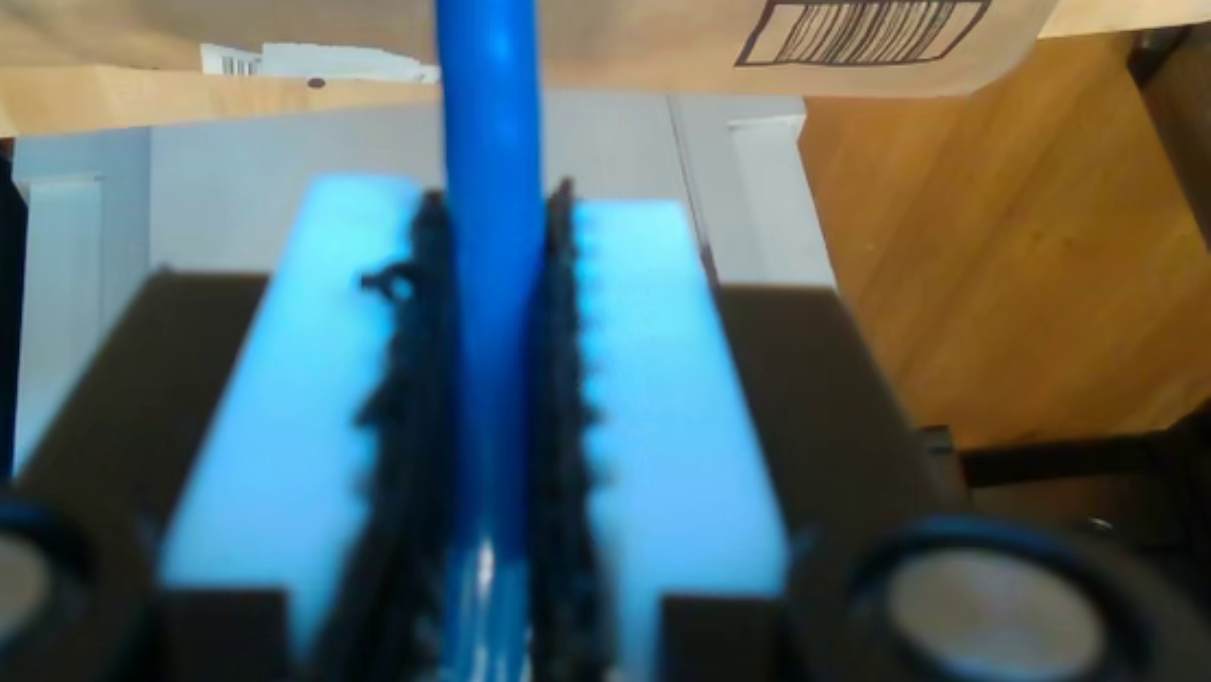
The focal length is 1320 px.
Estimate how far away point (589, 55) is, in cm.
41.0
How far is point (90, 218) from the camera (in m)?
1.704
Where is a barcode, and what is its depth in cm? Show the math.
Location: (865, 27)
Edge pixels: (754, 29), (970, 29)
Size in pixels = 970 − 754 = 216 px
Actual size ≈ 6.9 cm
Depth = focal length × actual size / size in pixels = 1320 × 6.9 / 216 = 42.2 cm
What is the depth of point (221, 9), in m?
0.375
